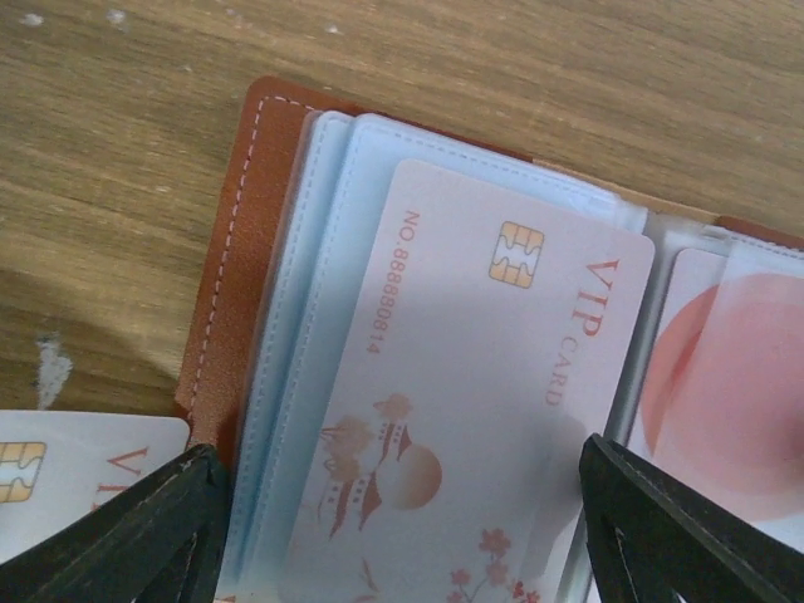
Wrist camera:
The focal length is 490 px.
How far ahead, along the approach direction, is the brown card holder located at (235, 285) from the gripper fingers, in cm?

1.7 centimeters.

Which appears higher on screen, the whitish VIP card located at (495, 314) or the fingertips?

The whitish VIP card located at (495, 314).

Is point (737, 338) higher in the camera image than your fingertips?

Yes.

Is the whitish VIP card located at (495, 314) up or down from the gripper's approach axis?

Up.

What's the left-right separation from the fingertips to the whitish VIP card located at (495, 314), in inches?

Right 0.6 inches.

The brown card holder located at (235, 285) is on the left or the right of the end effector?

Left.

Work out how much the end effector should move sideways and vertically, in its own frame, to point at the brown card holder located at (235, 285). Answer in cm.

Left 3.4 centimeters / up 3.2 centimeters.

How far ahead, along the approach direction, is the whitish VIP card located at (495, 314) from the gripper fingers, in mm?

9 millimeters.

